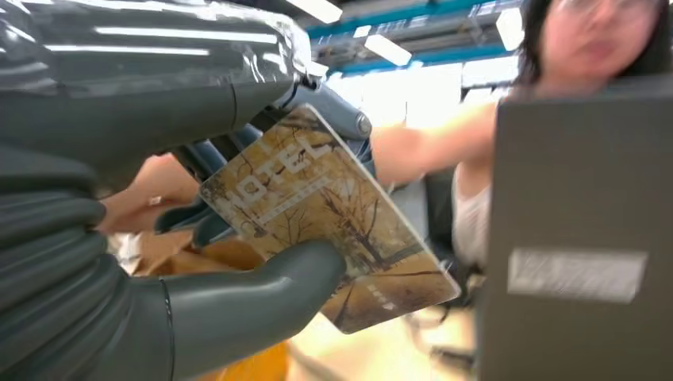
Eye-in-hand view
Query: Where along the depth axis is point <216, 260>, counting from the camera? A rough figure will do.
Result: 29cm
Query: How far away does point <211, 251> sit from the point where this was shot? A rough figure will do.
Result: 29cm
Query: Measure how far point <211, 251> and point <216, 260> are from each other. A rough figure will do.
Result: 1cm
